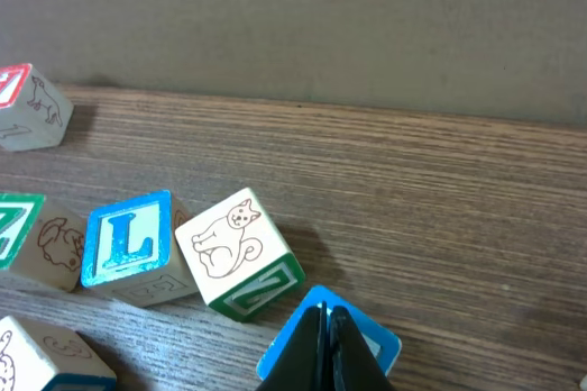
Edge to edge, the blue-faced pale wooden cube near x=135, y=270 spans 32mm.
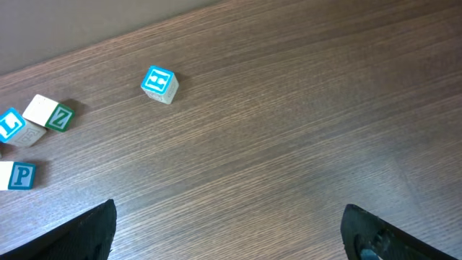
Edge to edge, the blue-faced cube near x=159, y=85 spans 40mm.
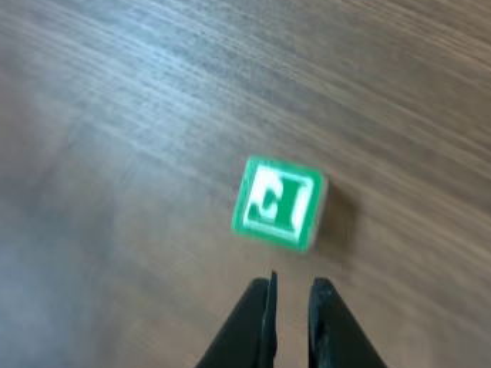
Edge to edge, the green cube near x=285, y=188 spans 32mm.
